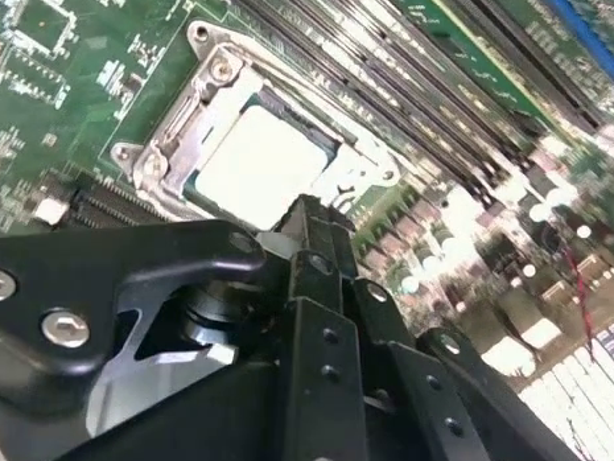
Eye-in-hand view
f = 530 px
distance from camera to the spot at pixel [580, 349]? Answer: 0.244m
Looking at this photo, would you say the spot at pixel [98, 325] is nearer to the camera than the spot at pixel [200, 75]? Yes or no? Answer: yes
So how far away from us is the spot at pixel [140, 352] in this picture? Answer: 0.097m
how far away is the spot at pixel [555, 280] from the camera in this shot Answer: 0.253m
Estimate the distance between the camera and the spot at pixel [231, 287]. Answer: 0.104m
